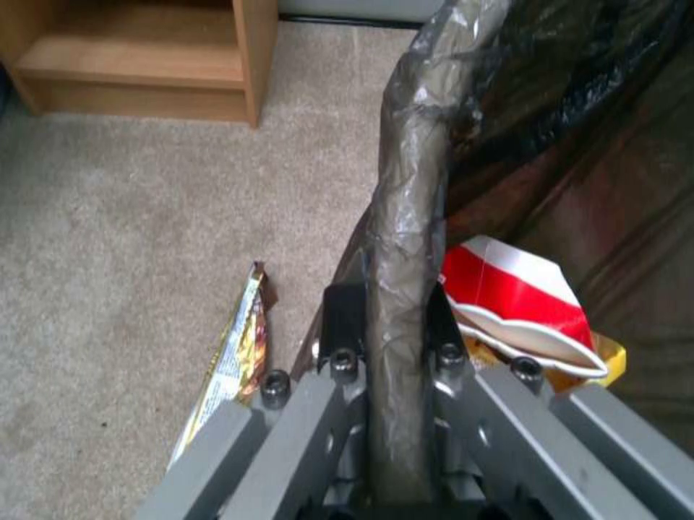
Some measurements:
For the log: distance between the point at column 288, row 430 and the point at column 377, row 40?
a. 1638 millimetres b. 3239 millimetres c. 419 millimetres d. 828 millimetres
d
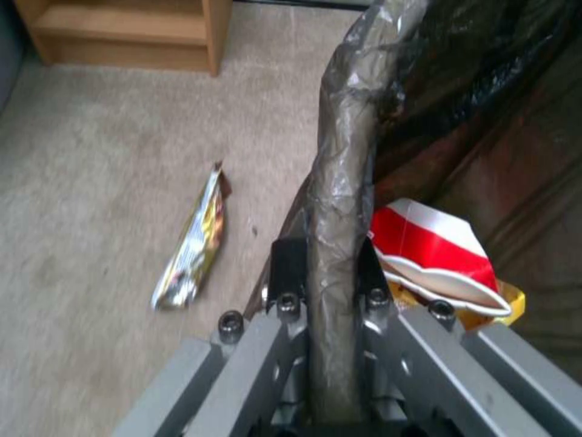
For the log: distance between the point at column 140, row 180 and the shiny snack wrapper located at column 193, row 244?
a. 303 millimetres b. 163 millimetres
b
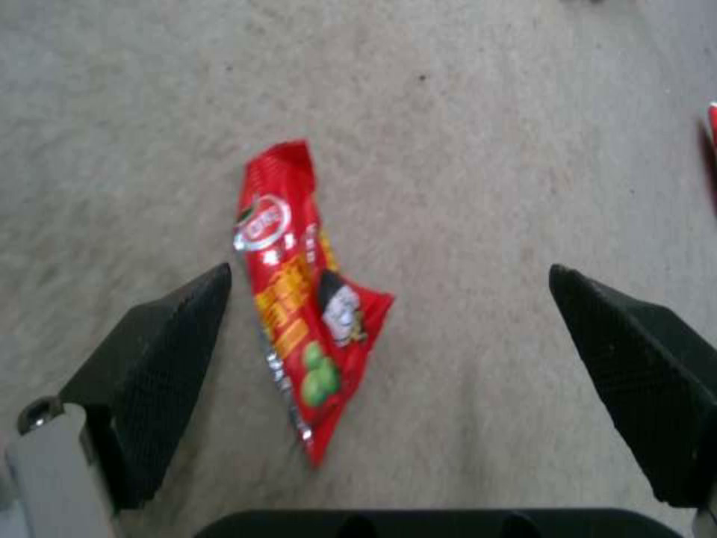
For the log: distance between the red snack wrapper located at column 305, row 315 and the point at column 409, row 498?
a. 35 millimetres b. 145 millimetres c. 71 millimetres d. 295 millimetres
c
